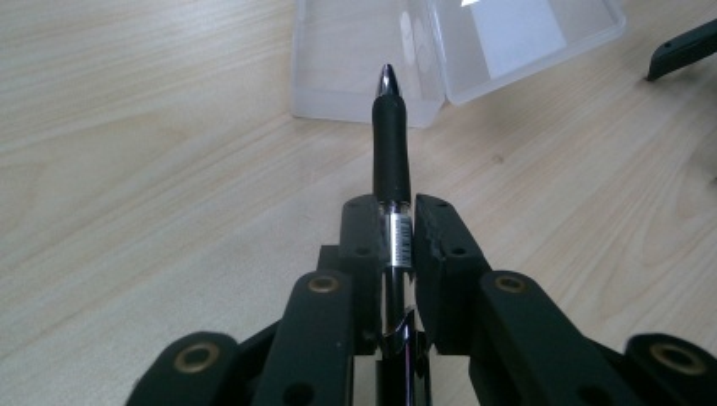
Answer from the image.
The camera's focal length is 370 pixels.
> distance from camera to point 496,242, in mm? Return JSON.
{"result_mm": 163}
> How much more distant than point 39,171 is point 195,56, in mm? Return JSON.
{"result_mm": 40}
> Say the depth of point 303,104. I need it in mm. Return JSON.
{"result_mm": 167}
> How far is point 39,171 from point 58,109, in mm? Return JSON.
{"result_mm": 31}
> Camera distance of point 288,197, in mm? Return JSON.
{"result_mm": 156}
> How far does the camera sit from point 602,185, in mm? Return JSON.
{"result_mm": 189}
